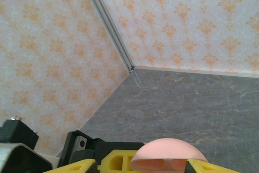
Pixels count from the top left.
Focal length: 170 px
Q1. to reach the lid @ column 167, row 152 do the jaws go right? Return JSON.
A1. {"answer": true}

